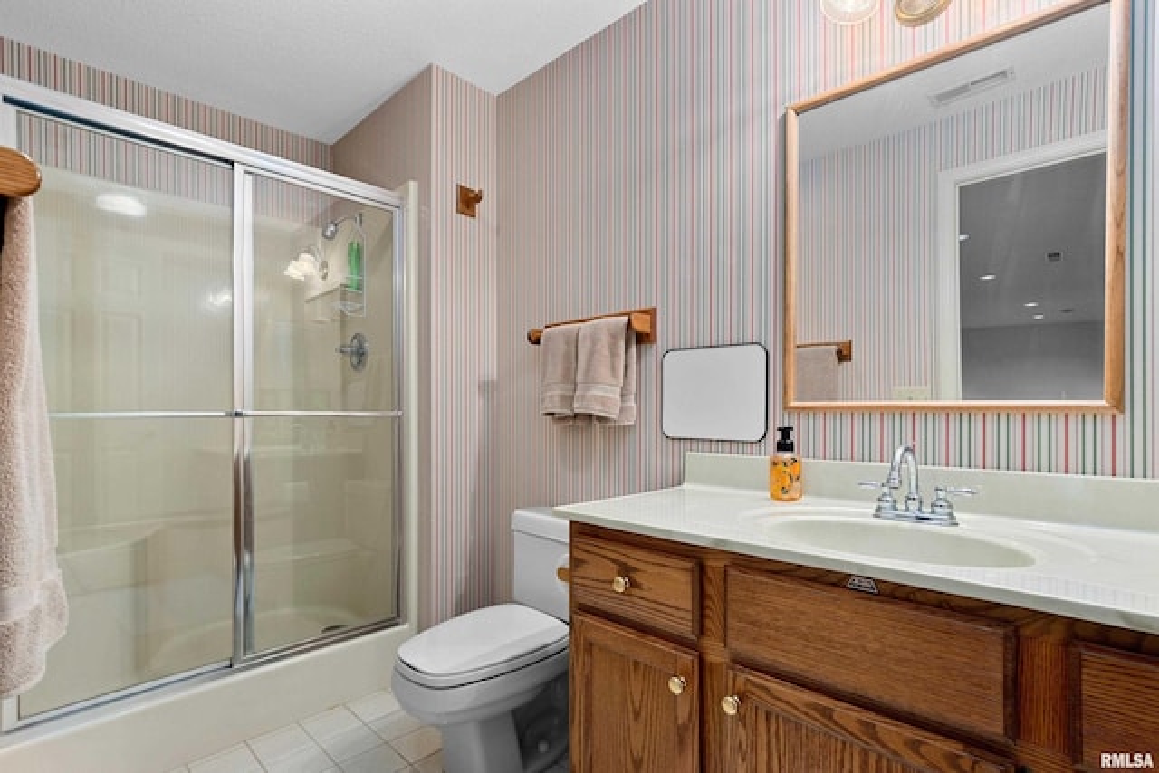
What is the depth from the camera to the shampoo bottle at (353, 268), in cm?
218.4
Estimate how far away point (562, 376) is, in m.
1.856
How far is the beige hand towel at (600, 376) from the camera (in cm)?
172.0
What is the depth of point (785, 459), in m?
1.345
